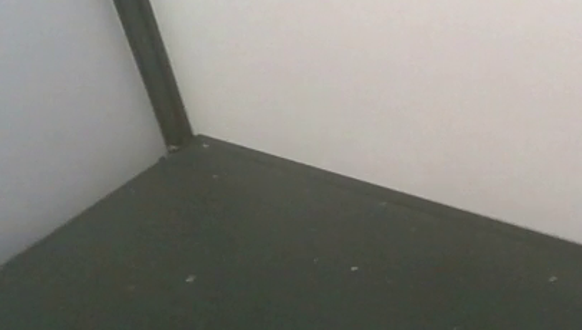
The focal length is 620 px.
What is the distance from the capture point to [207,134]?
846 millimetres

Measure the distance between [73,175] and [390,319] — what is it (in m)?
0.456

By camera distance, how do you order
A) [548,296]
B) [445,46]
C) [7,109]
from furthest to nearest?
[7,109] → [445,46] → [548,296]

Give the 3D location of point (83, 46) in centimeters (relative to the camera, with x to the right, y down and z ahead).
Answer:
(-22.9, -13.2, 76.4)

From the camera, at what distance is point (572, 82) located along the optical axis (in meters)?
0.473

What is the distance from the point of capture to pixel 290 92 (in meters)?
0.699

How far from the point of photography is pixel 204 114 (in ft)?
2.708

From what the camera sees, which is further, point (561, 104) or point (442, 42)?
point (442, 42)

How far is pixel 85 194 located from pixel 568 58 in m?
0.584

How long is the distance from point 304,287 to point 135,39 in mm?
406

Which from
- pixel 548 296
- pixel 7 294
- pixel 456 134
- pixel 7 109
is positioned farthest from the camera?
pixel 7 109

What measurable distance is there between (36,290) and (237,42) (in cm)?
32.5

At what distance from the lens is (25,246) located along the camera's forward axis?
75.7 cm

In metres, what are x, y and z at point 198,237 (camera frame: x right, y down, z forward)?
(-0.090, 0.074, 0.644)

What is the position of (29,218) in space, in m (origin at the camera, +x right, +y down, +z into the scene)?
(-0.291, 0.063, 0.755)

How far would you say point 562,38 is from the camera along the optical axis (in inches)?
18.15

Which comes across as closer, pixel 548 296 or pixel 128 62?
pixel 548 296

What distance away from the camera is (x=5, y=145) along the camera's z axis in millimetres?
719

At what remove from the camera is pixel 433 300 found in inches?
19.73

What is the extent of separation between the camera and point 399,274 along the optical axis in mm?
535

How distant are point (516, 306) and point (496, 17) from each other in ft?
0.765

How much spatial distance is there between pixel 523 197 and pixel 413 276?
13.4 cm

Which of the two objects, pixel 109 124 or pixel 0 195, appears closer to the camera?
pixel 0 195
